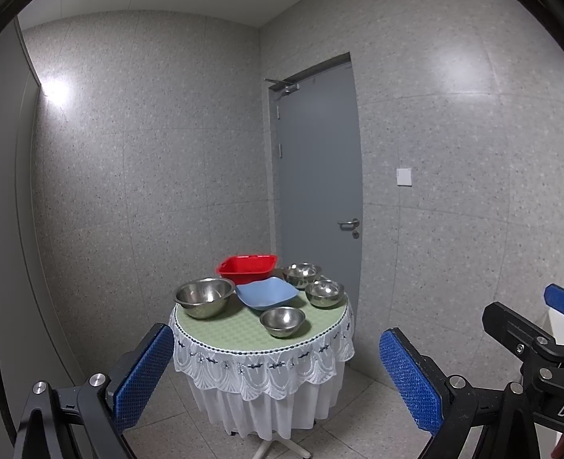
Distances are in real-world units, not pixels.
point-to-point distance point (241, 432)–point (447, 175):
5 feet.
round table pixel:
(235, 333)
